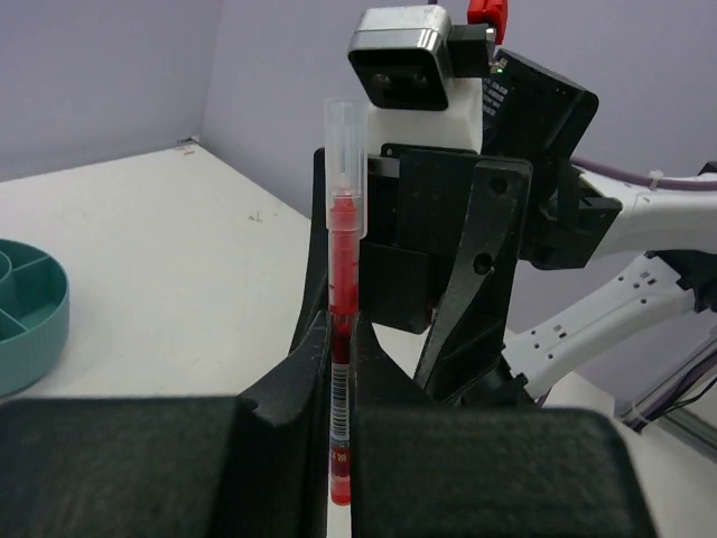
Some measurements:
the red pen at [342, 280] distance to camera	14 cm
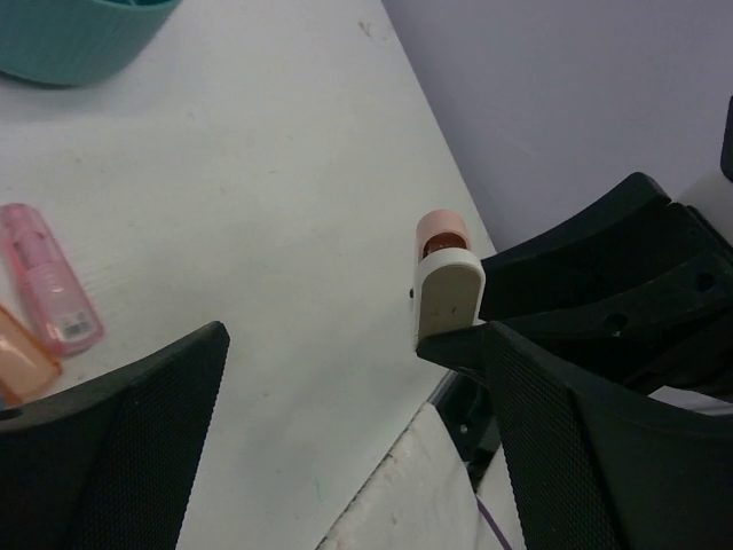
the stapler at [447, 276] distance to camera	17 cm
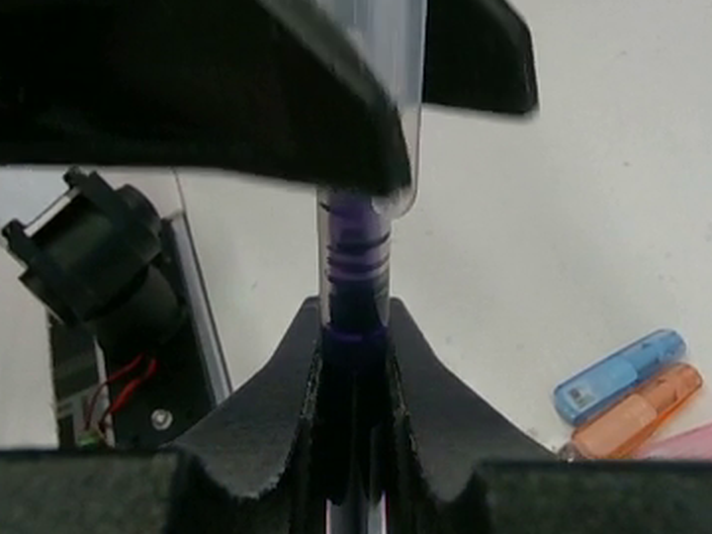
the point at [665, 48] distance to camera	62 cm
